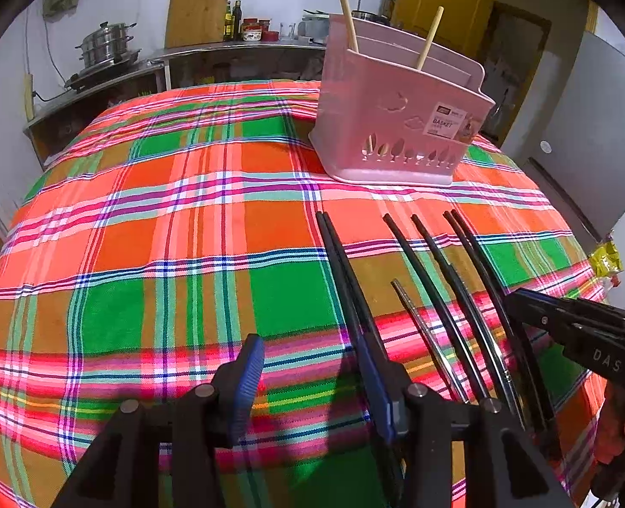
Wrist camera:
which one is more distant the pink utensil basket at (391, 119) or pixel (310, 412) Answer: the pink utensil basket at (391, 119)
Determine whether pixel (395, 111) is positioned farther from the camera than pixel (441, 202). Answer: nope
Give me the range from the camera to pixel (472, 316). (Unit: inches) Answer: 5.8 inches
depth of the plaid tablecloth at (186, 252)
(Unit: inches) Answer: 5.8 inches
what is distance of pixel (115, 262) to the camera
(Unit: inches) Answer: 5.3 inches
